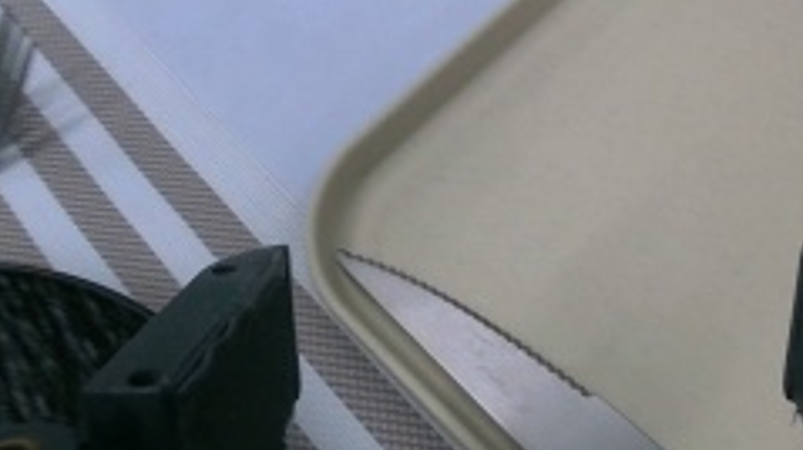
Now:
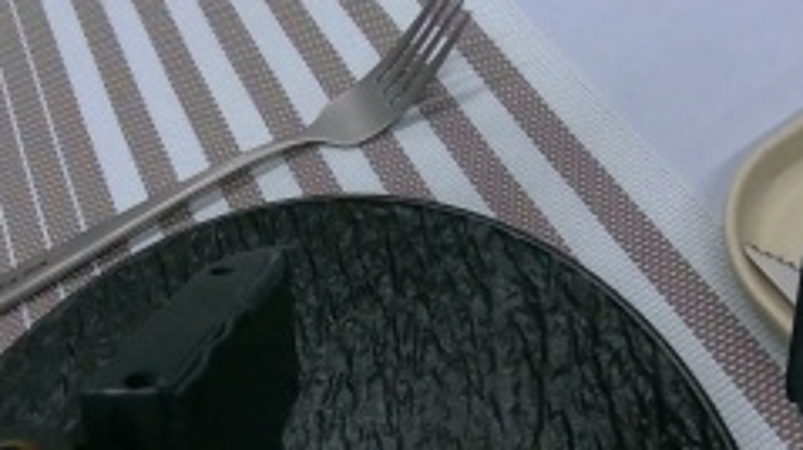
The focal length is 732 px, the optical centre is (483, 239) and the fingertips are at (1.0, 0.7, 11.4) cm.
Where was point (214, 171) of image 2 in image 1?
out of view
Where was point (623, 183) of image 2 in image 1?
[230, 202]
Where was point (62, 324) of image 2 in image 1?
out of view
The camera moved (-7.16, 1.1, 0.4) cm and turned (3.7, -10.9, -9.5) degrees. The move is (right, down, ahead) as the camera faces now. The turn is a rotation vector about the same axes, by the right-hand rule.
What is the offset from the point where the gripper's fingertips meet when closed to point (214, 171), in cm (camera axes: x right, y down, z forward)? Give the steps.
Match in image 1: out of view, so can't triangulate
Depth by eye ~ 24.1 cm
Right of the camera = (x - centre x) * depth / focal length = (214 - 483) * 24.1 / 732 = -8.9 cm
Down from the camera = (y - centre y) * depth / focal length = (171 - 239) * 24.1 / 732 = -2.2 cm
Offset = (right, down, depth) - fingertips = (-8.9, -2.2, 24.1) - (1.0, 0.7, 11.4) = (-9.9, -2.9, 12.7) cm
Between the fingers? no
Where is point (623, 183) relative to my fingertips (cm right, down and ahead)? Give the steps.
Match in image 1: (230, 202)
Lens distortion: small
Without the rotation = (230, 202) rotated by (-3.7, 10.9, 9.5) degrees = (383, 222)
Shift in x = 383 - 623 = -240 px
Pixels from centre = 383 - 483 = -100 px
Depth = (focal length * move right - pixels from centre * move ahead) / shift = (732 * (-7.16) - (-100) * 0.4) / (-240) = (-5241.12 - (-40)) / (-240) = -5201.12 / (-240) = 21.7 cm
Right of the camera = (x - centre x) * depth / focal length = (623 - 483) * 21.7 / 732 = 4.2 cm
Down from the camera = (y - centre y) * depth / focal length = (183 - 239) * 21.7 / 732 = -1.7 cm
Offset = (right, down, depth) - fingertips = (4.2, -1.7, 21.7) - (1.0, 0.7, 11.4) = (3.2, -2.4, 10.3) cm
Between the fingers? no
